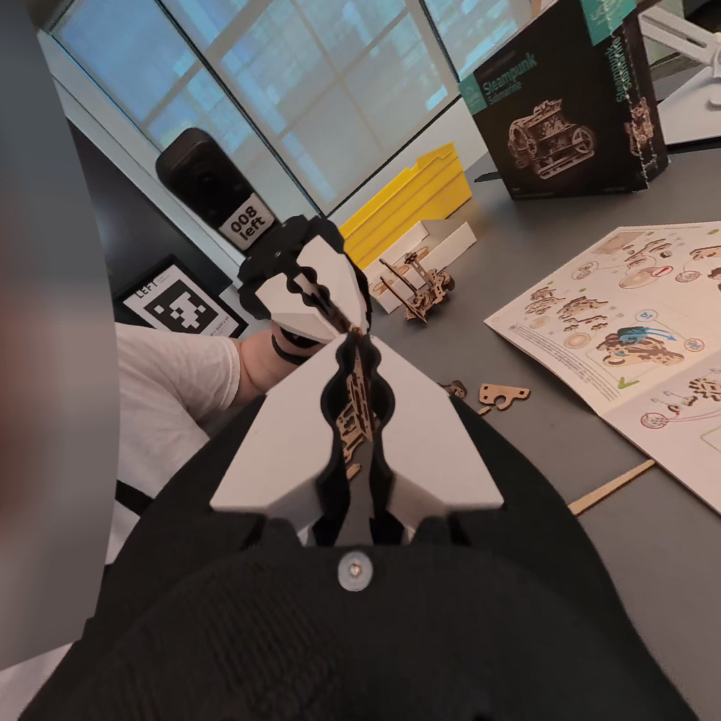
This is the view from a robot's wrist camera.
- What depth does the camera see pixel <427, 181> at (cm)?
- around 56.2 cm
- From the camera, how far is pixel <340, 390> (cm)?
- around 10.6 cm
- Could you estimate how far pixel <197, 233> is from the camera (cm)?
- around 259.2 cm
- Distance of pixel <314, 245> from the lens (cm)?
- around 21.4 cm
- How long would a straight line from pixel <197, 233> to pixel <32, 673> be (cm)?
- around 297.8 cm
